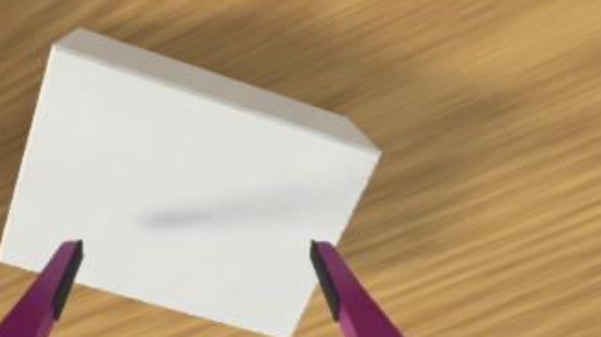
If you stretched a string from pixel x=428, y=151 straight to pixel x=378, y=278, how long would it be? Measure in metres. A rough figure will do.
0.04 meters.
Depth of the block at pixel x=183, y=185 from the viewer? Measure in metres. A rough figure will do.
0.10 meters.
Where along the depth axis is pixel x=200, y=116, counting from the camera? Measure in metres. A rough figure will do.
0.09 meters.
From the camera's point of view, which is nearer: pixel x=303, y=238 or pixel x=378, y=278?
Pixel x=303, y=238.
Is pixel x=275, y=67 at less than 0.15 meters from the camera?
Yes.
